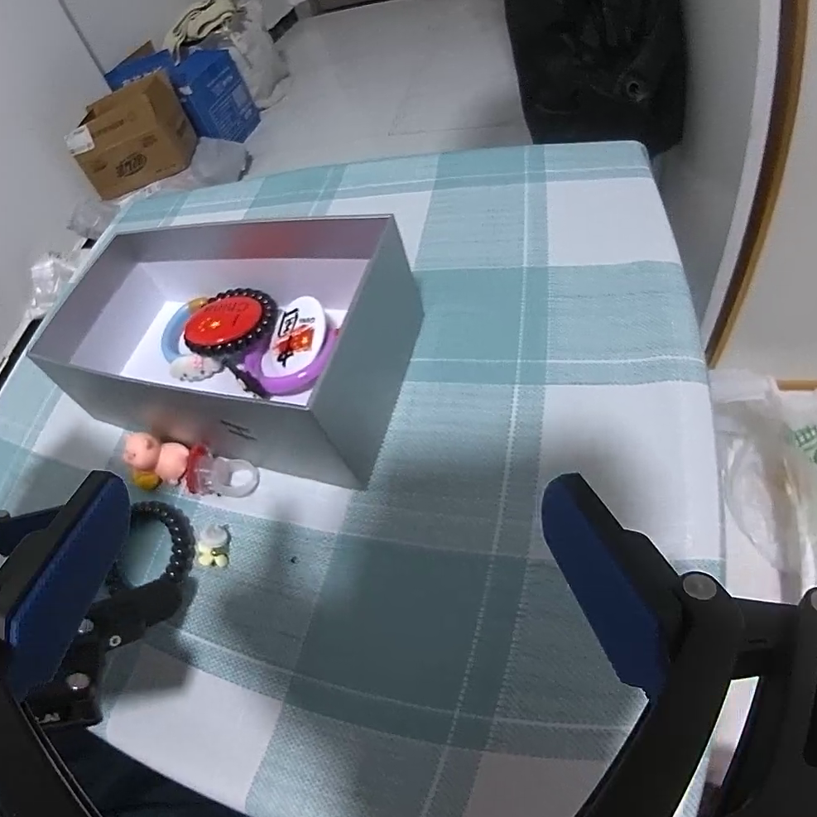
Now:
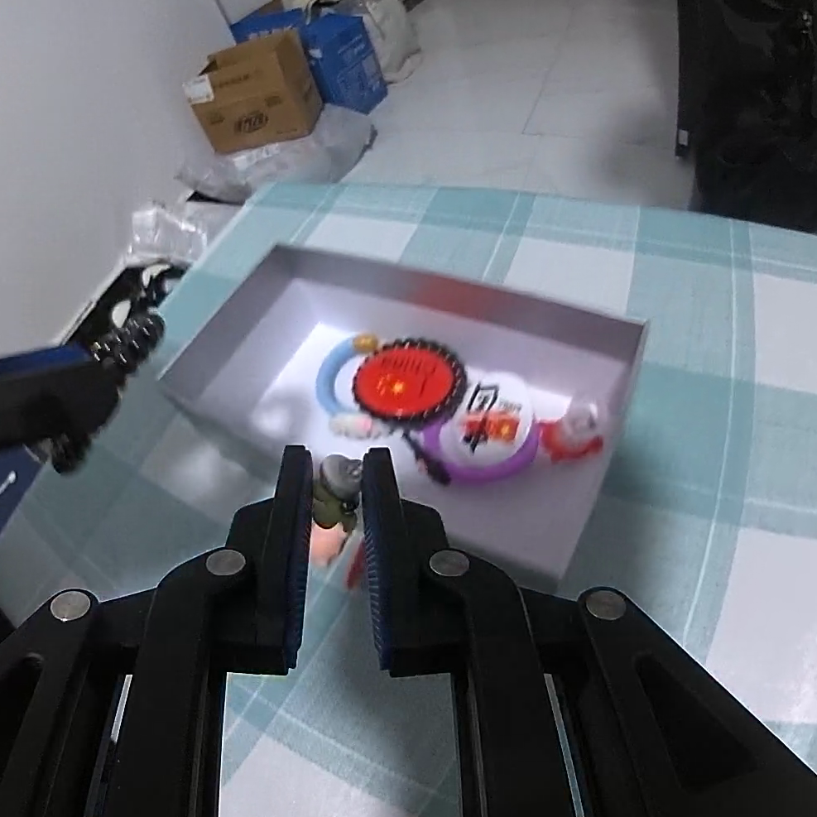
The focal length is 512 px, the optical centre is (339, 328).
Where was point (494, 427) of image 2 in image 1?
[296, 341]
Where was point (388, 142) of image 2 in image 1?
[263, 165]
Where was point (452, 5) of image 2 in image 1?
[320, 26]
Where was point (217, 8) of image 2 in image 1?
[91, 60]
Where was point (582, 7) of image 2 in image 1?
[444, 9]
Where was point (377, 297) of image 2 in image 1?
[203, 262]
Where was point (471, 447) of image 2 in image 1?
[283, 362]
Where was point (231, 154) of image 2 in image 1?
[116, 198]
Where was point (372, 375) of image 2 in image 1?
[196, 321]
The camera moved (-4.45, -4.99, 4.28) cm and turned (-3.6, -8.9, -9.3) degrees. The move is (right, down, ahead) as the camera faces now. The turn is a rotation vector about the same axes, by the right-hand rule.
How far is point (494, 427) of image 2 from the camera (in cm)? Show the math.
Same point in image 1: (296, 341)
Lens distortion: small
Without the rotation = (296, 341) rotated by (3.6, 8.9, 9.3) degrees = (376, 308)
Parallax in y = 308 - 427 = -119 px
Pixels from centre = 308 - 328 = -20 px
Depth = (focal length · move down - pixels from centre · move ahead) / parallax = (512 · (-4.99) - (-20) · 4.28) / (-119) = (-2554.88 - (-85.6)) / (-119) = -2469.28 / (-119) = 20.8 cm
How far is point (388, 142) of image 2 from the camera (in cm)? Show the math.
Same point in image 1: (263, 165)
Lens distortion: too large to triangulate
Depth by eye ≈ 123.0 cm
